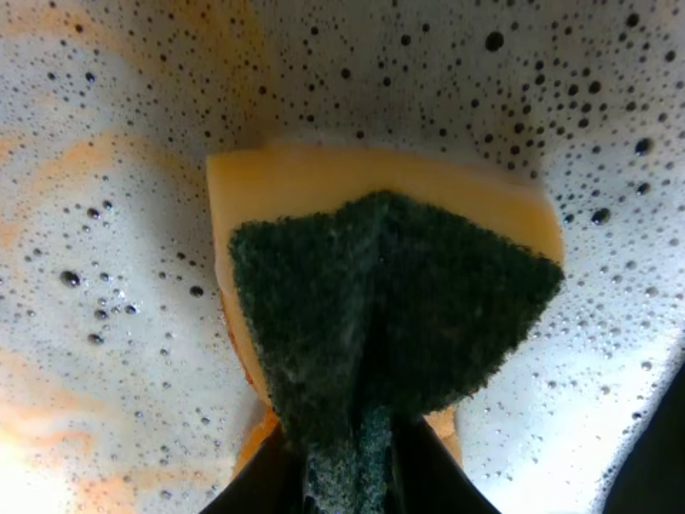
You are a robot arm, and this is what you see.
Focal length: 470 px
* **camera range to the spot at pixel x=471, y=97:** 3.2 in
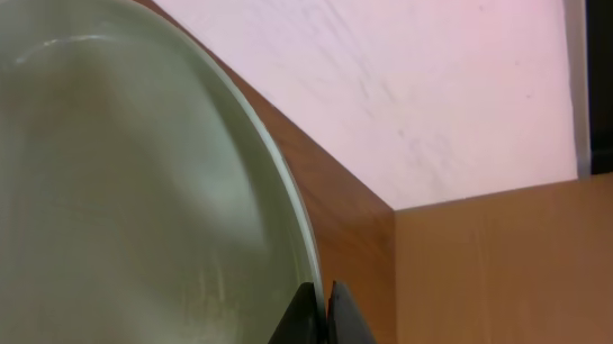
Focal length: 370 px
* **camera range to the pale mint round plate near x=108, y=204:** 4.8 in
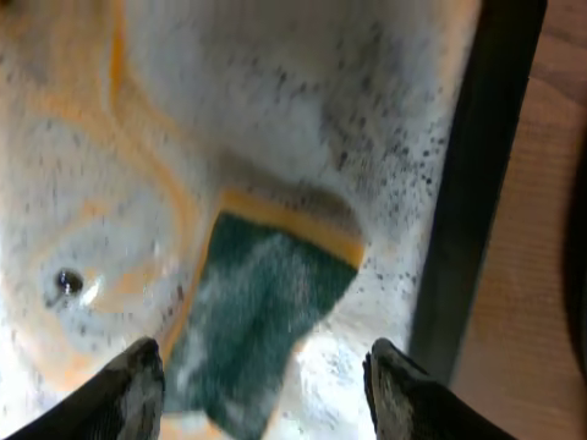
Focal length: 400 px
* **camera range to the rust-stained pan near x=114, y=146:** 5.4 in
